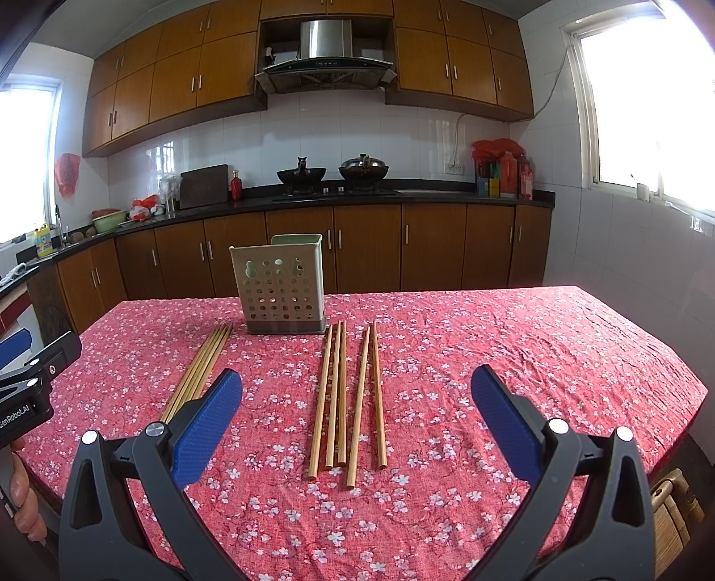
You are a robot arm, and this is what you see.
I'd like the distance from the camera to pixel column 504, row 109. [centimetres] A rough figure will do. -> The depth is 145 centimetres.
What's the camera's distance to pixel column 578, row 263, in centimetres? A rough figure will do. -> About 134 centimetres from the camera.
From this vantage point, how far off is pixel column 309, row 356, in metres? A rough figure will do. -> 0.36 metres from the camera.
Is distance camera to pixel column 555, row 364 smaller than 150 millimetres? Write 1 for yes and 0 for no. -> 0
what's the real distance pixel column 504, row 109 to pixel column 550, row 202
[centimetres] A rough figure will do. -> About 75 centimetres, straight-line.
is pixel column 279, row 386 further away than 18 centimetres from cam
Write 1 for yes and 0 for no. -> 1
